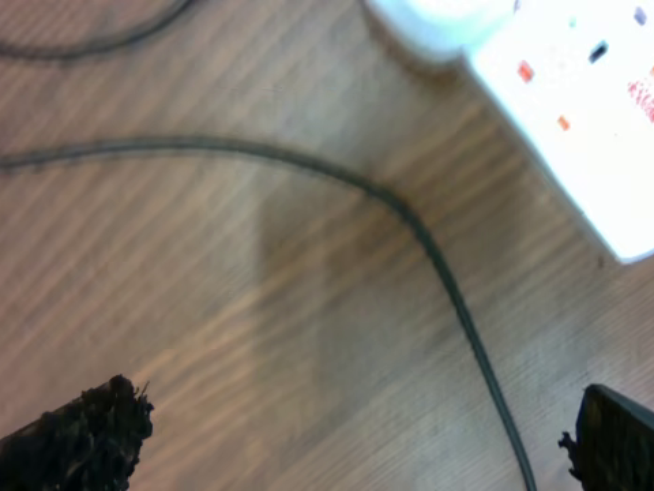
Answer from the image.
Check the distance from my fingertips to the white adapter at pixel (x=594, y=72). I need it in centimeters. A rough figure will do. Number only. 13
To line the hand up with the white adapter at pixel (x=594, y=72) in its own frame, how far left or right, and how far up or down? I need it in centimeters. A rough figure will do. right 8 / up 6
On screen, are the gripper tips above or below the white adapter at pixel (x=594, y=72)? below
